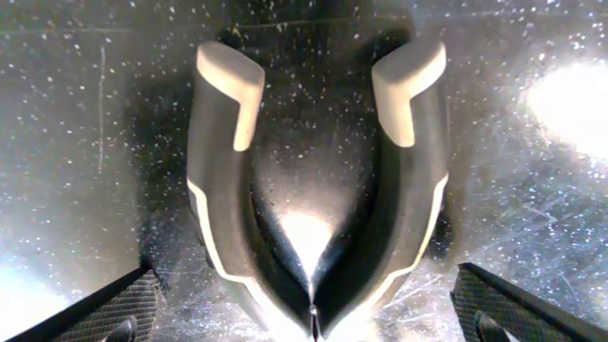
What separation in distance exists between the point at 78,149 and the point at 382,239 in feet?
0.248

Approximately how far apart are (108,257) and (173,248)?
2.0cm

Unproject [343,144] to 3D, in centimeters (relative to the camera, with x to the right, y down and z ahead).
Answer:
(1.1, -0.7, 7.5)

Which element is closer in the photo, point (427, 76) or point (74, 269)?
point (427, 76)

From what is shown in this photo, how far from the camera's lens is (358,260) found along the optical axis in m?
0.087

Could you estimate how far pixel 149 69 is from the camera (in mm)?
63

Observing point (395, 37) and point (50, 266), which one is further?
point (50, 266)

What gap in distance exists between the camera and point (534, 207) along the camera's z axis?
0.296ft

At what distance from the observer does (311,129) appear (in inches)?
2.86

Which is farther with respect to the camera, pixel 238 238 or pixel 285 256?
pixel 285 256

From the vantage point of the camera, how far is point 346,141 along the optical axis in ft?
0.245

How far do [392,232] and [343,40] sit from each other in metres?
0.044

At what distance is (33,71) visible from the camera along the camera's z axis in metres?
0.062

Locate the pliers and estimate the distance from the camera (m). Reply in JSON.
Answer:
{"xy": [211, 199], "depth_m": 0.064}

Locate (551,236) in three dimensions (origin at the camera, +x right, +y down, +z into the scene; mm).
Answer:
(81, 20, 97)

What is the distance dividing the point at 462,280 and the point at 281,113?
2.86 inches

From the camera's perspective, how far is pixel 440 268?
0.334ft

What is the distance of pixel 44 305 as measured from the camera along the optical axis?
0.099 metres
